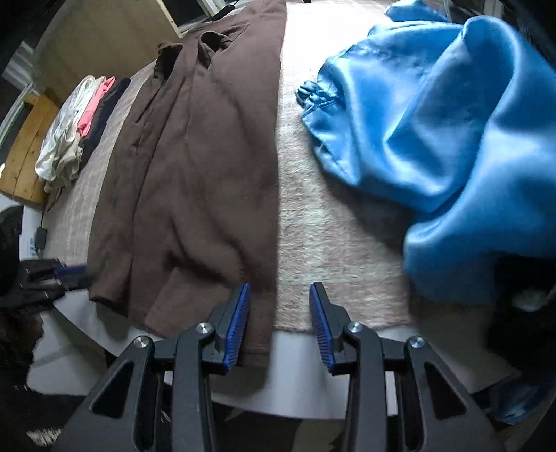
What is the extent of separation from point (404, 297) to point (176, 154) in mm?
232

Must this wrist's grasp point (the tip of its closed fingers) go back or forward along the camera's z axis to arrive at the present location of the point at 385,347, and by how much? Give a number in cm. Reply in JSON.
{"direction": "back", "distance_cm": 6.2}

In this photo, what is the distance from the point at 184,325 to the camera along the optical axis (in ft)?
0.437

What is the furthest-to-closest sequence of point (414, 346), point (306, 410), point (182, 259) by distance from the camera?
point (182, 259) > point (306, 410) > point (414, 346)

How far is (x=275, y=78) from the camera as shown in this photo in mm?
186

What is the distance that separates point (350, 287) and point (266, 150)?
11.8 cm

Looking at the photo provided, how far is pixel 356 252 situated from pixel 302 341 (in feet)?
0.211

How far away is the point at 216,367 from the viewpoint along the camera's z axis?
0.207ft

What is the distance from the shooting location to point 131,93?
34.3 centimetres

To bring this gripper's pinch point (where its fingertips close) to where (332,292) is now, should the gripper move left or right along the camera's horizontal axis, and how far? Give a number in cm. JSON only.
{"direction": "right", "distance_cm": 3.0}

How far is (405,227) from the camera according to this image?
0.372 ft

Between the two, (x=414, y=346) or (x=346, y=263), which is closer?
(x=414, y=346)

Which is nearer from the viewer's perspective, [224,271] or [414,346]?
[414,346]

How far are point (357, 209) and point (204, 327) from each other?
108 millimetres

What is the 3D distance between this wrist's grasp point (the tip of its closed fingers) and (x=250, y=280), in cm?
2.2

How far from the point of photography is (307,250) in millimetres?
133

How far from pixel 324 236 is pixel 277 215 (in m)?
0.035

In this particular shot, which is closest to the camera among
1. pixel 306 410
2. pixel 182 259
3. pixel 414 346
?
pixel 414 346

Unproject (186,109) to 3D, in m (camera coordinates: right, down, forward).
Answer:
(-0.115, -0.150, 0.215)

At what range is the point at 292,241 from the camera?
0.138 metres

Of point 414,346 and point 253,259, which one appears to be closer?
point 414,346

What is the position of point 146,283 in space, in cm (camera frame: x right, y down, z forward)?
(-12.2, 4.8, 16.4)

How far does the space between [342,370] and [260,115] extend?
0.629ft

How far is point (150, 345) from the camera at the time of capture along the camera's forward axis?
62 mm

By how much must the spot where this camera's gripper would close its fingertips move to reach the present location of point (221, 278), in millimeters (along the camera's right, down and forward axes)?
(-42, -4, 13)

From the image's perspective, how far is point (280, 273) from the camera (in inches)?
5.28

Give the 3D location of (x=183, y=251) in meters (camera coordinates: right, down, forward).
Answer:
(-0.076, 0.016, 0.157)
